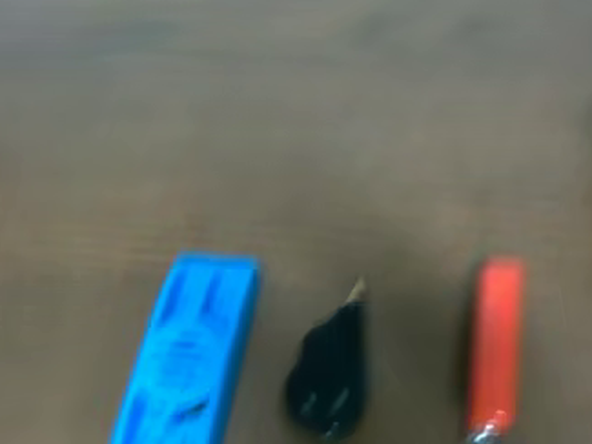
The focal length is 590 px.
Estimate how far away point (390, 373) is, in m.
0.341
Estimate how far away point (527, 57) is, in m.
0.460
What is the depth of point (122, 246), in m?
0.399
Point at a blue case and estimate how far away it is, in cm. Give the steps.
Position in the image: (177, 397)
Opposite edges: (135, 368), (233, 392)
Span in pixels = sqrt((233 - 135)^2 + (392 - 368)^2) = 101 px
True span: about 5.5 cm
Depth = focal length * true span / span in pixels = 590 * 5.5 / 101 = 32.1 cm
